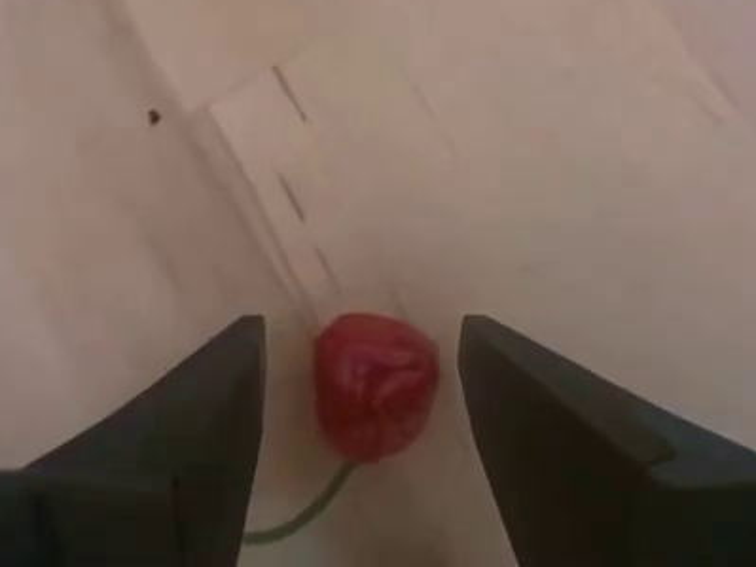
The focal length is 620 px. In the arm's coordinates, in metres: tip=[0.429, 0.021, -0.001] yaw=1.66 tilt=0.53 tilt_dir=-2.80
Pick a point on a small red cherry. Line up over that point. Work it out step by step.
Small red cherry: pixel (376, 382)
Where the gripper would land: (371, 333)
Gap right in the picture ~ 0.001 m
Gap up in the picture ~ -0.008 m
Picture right, in the arm's axes = (cos(yaw), sin(yaw)) = (cos(1.66), sin(1.66)) = (-0.089, 0.996)
Picture up, in the arm's axes = (-sin(yaw), cos(yaw)) = (-0.996, -0.089)
Move = gap right * picture right + gap up * picture up = 0.001 * (-0.089, 0.996) + (-0.008) * (-0.996, -0.089) = (0.008, 0.002) m
Goal = tip + move = (0.429, 0.021) + (0.008, 0.002) = (0.437, 0.023) m
Length of the move = sqrt(0.008**2 + 0.002**2) = 0.008 m
Lined up before the move (within 0.02 m)? 0.008 < 0.02, so yes
